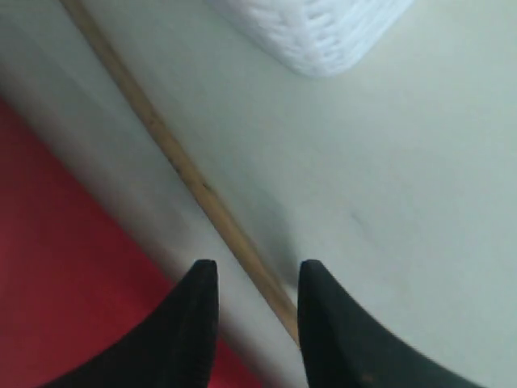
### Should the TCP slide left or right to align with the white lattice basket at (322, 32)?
right

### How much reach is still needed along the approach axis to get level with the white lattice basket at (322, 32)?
12 millimetres

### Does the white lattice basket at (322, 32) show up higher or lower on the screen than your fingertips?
higher

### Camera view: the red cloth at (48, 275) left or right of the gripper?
left

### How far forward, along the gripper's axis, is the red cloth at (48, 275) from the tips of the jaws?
30 millimetres

